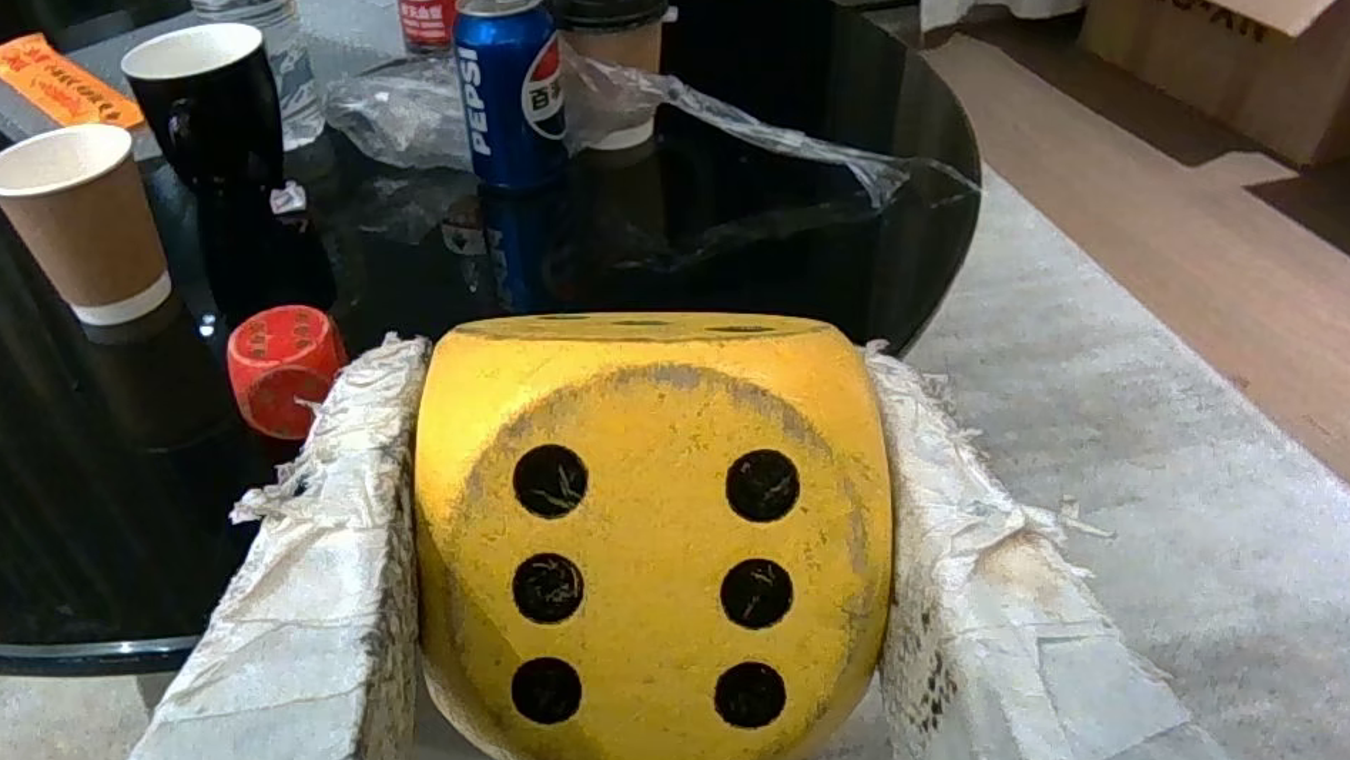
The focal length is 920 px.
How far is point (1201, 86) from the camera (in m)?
1.454
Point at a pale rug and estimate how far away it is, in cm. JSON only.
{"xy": [1141, 482], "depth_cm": 94.2}
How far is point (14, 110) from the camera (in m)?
0.811
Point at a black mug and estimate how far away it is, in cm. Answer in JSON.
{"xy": [207, 104], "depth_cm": 57.7}
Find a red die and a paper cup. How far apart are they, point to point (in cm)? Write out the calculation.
Red die: pixel (285, 368), depth ≈ 42.6 cm
Paper cup: pixel (79, 226), depth ≈ 50.1 cm
Difference across the image ≈ 16.0 cm
Depth difference = 50.1 − 42.6 = 7.5 cm
Straight-line distance = √(difference across the image² + depth difference²) = √(16.0² + 7.5²) = 17.7 cm
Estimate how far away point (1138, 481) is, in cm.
94.2
